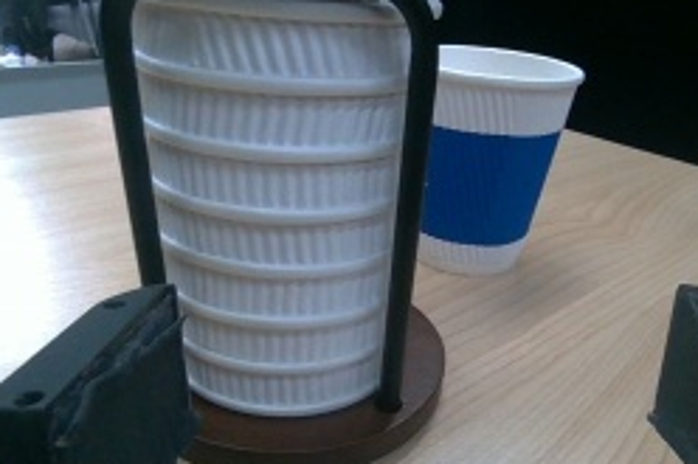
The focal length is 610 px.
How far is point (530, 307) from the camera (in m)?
0.27
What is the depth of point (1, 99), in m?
1.58
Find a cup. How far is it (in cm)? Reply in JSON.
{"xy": [502, 91], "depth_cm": 23.7}
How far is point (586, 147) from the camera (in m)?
0.49
